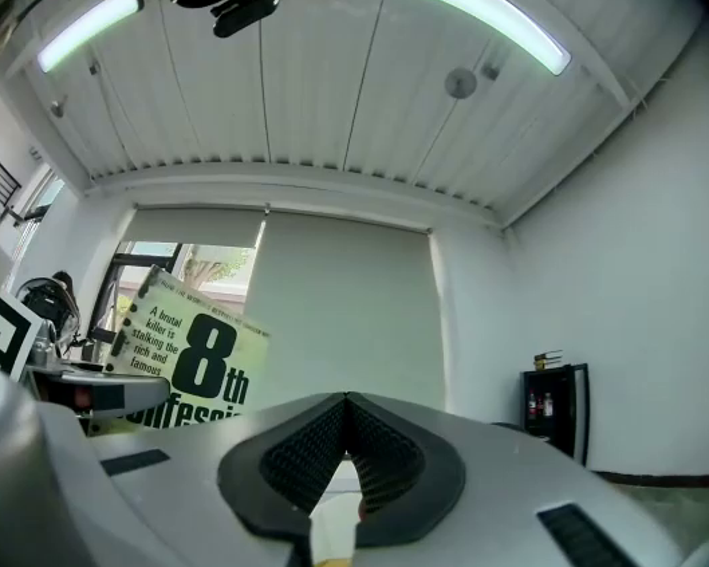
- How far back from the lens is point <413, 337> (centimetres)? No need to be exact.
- 171 cm
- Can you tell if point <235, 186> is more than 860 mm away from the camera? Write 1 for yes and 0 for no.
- 1
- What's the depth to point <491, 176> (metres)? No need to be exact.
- 1.81 m
